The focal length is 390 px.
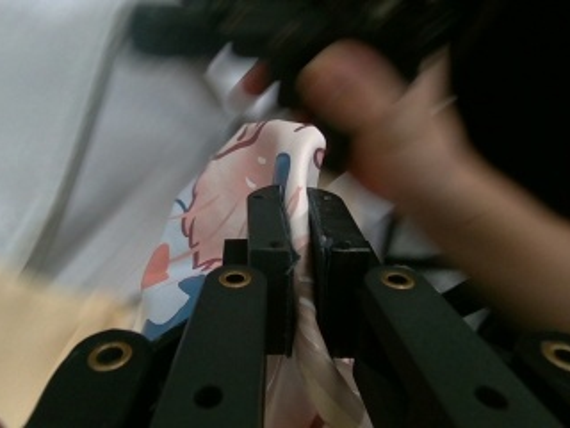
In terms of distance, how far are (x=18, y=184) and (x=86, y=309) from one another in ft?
0.26

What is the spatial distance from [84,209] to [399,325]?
0.19 metres

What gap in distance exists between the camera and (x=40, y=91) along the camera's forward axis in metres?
0.23

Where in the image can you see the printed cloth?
(232, 205)

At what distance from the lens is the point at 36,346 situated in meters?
0.15

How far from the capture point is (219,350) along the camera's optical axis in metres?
0.06

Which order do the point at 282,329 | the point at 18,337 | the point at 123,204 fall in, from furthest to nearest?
the point at 123,204 > the point at 18,337 > the point at 282,329

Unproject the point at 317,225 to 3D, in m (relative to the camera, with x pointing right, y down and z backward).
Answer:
(0.007, 0.003, -0.091)

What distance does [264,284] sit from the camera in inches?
2.88

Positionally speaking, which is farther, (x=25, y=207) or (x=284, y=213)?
(x=25, y=207)

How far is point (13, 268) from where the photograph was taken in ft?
0.55

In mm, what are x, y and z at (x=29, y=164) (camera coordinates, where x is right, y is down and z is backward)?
(-141, -27, -201)

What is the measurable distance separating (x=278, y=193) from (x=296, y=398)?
2.08 inches

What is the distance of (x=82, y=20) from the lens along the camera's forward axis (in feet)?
0.98

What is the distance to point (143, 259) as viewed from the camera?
0.21 m

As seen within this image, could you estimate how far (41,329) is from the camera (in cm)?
16.0
